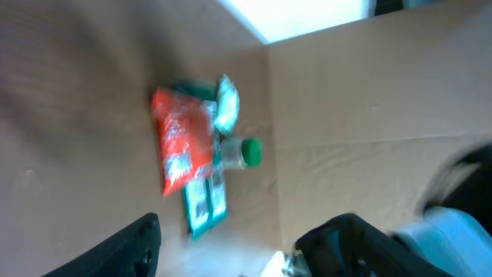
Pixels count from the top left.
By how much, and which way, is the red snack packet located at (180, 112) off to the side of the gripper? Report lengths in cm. Left by 11.0 centimeters.
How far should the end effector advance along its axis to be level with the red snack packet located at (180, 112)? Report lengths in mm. About 314 millimeters.
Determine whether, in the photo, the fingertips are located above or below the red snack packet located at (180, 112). Below.
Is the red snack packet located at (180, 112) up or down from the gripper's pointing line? Down.
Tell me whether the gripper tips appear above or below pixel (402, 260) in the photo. Above.
